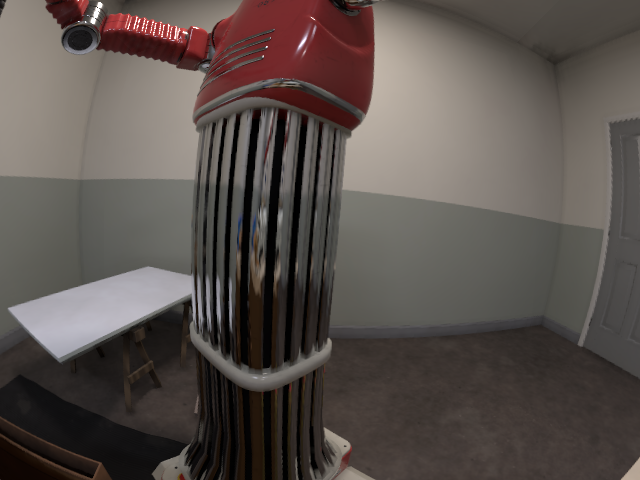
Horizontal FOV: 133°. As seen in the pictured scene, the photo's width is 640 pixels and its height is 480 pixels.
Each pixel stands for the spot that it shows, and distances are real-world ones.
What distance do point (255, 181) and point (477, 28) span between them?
271.5 cm

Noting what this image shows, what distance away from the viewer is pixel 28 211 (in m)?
1.068

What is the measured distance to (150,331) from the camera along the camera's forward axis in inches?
63.07

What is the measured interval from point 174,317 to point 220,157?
1.822 meters

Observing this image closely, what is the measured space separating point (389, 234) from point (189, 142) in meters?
1.517

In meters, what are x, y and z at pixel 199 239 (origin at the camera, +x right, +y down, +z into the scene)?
(-0.205, -0.001, 0.438)

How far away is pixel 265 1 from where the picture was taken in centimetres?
33.3

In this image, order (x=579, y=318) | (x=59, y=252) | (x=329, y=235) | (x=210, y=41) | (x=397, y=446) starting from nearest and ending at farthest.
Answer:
(x=329, y=235) < (x=210, y=41) < (x=397, y=446) < (x=59, y=252) < (x=579, y=318)

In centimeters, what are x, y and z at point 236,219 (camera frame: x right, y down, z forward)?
(-11.4, -2.8, 36.3)

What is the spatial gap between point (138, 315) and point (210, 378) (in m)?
0.706

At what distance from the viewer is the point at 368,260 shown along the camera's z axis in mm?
1865

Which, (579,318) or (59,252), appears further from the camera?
(579,318)

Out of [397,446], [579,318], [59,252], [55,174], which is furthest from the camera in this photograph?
[579,318]

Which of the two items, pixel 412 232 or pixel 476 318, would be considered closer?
pixel 412 232

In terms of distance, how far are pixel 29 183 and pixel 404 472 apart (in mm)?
2560

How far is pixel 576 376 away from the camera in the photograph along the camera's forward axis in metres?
1.156

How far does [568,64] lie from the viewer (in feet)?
5.150

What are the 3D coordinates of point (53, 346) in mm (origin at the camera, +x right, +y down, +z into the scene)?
(-873, 349, 550)

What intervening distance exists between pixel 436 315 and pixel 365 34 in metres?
2.031

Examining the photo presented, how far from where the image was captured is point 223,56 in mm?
357

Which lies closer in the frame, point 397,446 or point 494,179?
point 397,446

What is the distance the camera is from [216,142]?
0.393m

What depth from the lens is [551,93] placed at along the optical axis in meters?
1.808
